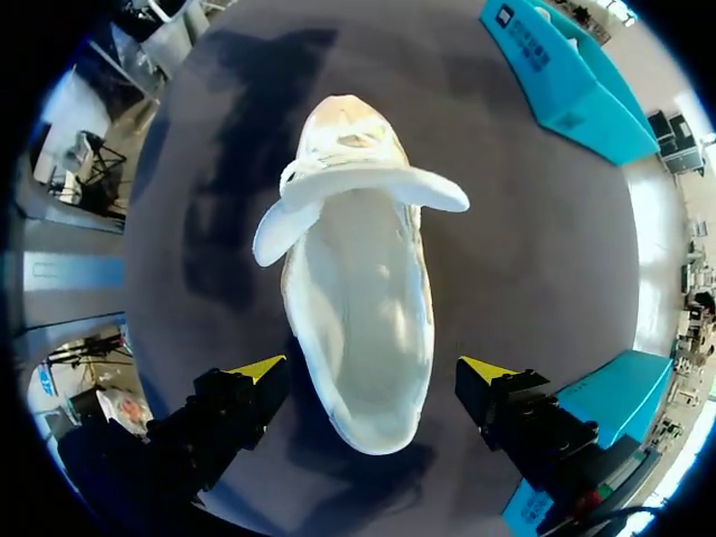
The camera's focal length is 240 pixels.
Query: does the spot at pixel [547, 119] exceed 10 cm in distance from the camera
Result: yes
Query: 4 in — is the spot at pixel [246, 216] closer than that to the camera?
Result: no
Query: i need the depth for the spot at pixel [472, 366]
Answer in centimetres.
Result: 9.3 cm
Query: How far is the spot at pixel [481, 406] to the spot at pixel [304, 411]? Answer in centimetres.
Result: 21.0 cm
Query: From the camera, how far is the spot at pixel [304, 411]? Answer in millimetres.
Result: 221 mm
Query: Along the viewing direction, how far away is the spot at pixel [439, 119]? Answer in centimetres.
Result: 22.9 cm
